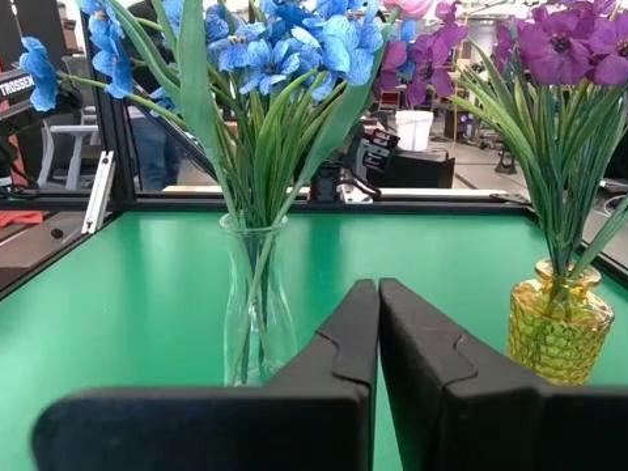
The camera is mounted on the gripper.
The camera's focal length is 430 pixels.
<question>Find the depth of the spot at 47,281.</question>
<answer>It's about 51.4 centimeters away.</answer>
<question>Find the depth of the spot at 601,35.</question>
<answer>It's about 20.9 centimeters away.</answer>
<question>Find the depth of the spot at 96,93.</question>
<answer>It's about 69.7 centimeters away.</answer>
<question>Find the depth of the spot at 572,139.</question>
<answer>It's about 25.9 centimeters away.</answer>
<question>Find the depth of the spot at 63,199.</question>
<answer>It's about 77.8 centimeters away.</answer>
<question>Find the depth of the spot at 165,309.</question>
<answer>It's about 45.5 centimeters away.</answer>
